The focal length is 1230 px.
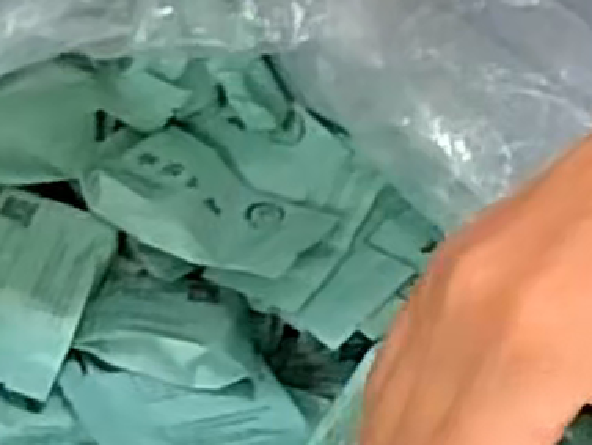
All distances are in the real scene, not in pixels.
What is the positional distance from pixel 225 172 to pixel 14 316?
12.2cm

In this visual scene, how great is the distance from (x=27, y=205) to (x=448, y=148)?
0.696ft

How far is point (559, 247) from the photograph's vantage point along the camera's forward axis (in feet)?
0.810

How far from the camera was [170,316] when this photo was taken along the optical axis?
1.848ft

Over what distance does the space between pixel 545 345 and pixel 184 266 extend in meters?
0.343

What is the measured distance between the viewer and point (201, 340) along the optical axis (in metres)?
0.553

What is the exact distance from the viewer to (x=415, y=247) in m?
0.581

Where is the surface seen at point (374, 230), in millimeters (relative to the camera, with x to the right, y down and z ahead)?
(37, 4, 583)

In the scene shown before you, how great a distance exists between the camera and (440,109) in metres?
0.467

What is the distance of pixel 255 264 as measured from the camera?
0.551m

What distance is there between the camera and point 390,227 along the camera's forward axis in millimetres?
586

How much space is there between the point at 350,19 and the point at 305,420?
0.696ft

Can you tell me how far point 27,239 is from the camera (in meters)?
0.561

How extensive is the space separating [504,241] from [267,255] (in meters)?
0.305

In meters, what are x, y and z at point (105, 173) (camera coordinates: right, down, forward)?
(-0.085, -0.021, 0.558)

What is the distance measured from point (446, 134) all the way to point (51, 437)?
0.210 m

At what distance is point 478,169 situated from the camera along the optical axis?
1.539ft

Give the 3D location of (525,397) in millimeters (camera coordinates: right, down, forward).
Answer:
(45, 34, 239)
